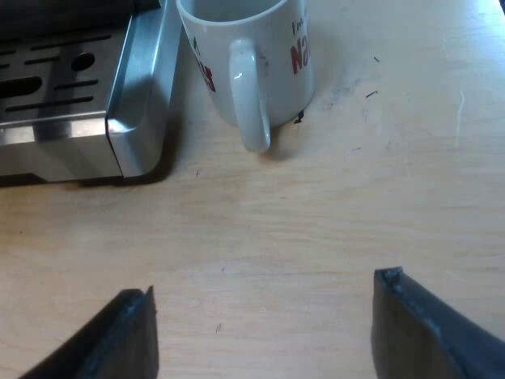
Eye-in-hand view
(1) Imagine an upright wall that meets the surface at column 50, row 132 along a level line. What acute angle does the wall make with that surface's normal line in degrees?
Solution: 22 degrees.
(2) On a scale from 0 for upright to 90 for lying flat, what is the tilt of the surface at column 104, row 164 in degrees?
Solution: 11 degrees.
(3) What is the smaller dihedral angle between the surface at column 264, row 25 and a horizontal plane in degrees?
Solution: 86 degrees.
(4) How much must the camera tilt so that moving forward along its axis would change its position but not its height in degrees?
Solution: 54 degrees.
